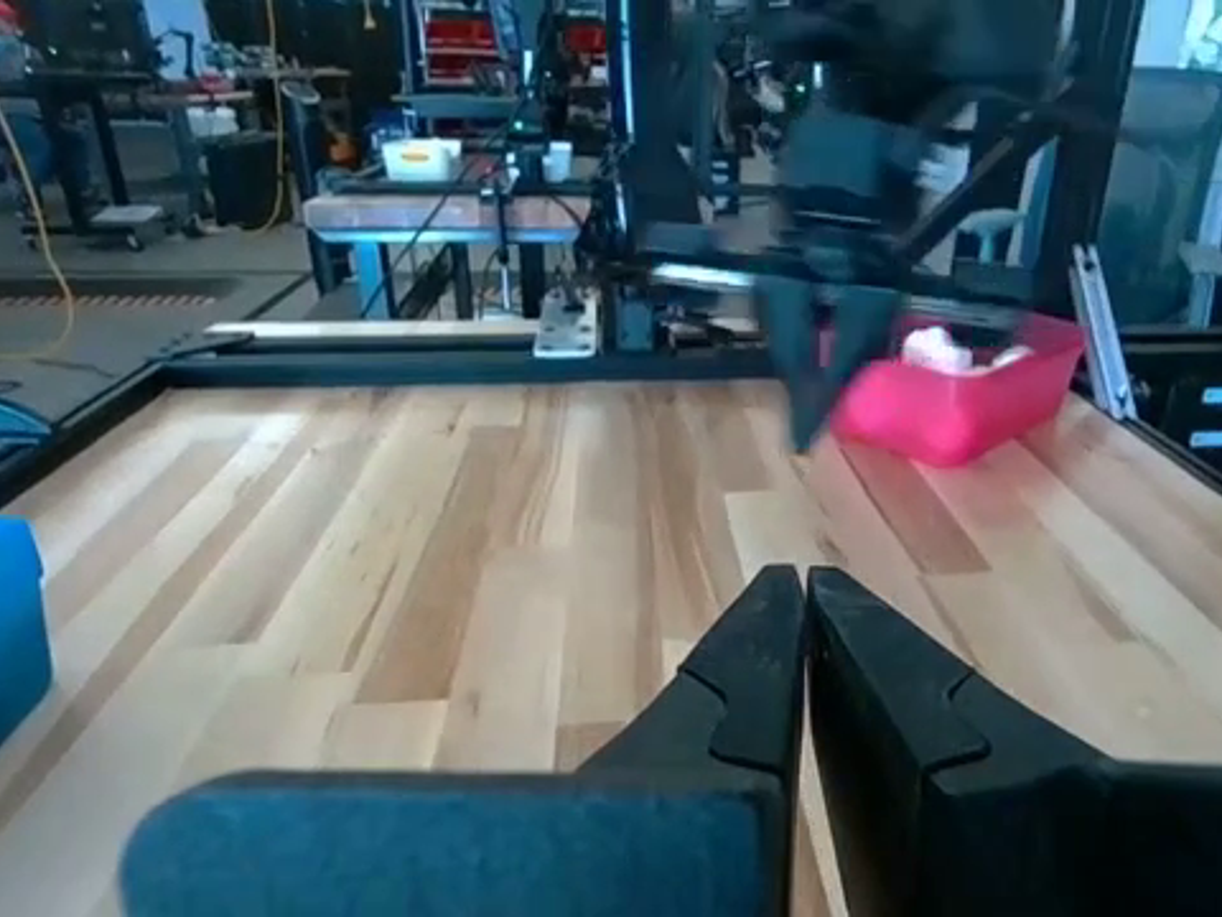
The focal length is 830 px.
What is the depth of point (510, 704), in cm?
33.2
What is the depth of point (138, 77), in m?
4.28
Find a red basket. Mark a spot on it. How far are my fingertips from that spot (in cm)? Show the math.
Where the fingertips would meet: at (810, 609), depth ≈ 11.0 cm
Red basket: at (917, 411), depth ≈ 52.9 cm
Ahead = object depth − fingertip depth = 52.9 − 11.0 = 41.9 cm
Right of the fingertips ≈ 10.8 cm
Down from the fingertips ≈ -5.4 cm
Distance = √(ahead² + right² + down²) = √(41.9² + 10.8² + (-5.4)²) = 43.6 cm
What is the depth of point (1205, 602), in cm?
40.9
